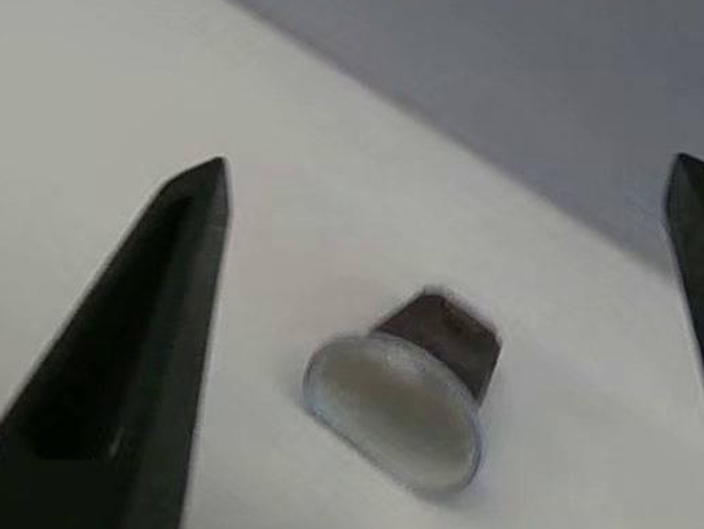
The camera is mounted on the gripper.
Q1. The spot at (494, 89) — depth?
A1. 0.231 m

Q2. What's the distance to the spot at (645, 300) from the camera position?
A2. 0.238 m

Q3. Range to the spot at (253, 197)?
A3. 0.243 m

Q4. What's the distance from my viewpoint to the spot at (346, 322)?
A4. 0.229 m

Q5. I'd like to know which is nearer the camera: the spot at (660, 177) or the spot at (125, 7).
A5. the spot at (660, 177)

Q6. Find the distance between the spot at (33, 241) and the camera.
A6. 0.231 m

